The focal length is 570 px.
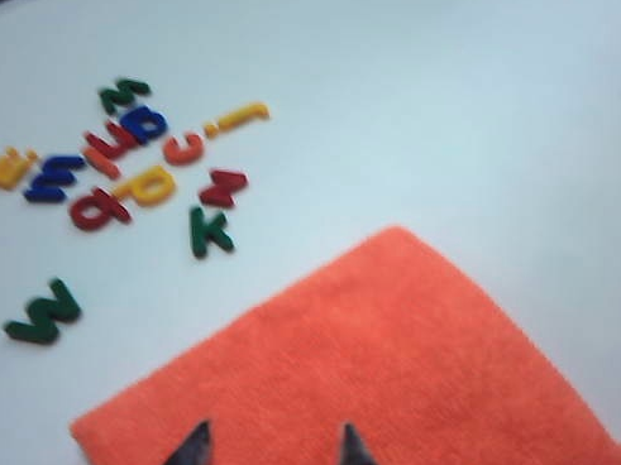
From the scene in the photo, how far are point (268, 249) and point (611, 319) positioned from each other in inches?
6.23

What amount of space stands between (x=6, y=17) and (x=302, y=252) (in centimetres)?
36.5

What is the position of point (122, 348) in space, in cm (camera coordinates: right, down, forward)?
(-8.3, 5.1, 26.0)

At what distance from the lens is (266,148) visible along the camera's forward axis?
338 millimetres

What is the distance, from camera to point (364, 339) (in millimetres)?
228

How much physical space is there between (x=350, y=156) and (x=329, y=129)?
0.090 ft

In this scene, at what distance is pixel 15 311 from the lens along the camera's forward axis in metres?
0.28

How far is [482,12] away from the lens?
1.342 ft

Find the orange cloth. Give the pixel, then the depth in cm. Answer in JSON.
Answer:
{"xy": [377, 401], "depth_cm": 21.0}

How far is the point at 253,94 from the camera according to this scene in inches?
14.70

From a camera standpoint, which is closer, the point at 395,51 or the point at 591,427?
the point at 591,427

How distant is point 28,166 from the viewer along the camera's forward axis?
0.35 meters

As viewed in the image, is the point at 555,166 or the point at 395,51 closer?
the point at 555,166

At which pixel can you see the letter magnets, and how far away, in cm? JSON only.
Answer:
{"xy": [152, 186], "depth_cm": 32.6}

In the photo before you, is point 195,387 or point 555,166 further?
point 555,166

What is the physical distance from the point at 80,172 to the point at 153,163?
0.04 metres

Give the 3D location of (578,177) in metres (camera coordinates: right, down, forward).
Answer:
(0.140, -0.029, 0.296)

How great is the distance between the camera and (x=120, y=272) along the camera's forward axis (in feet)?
0.95

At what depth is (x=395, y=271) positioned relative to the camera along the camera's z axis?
0.25 metres
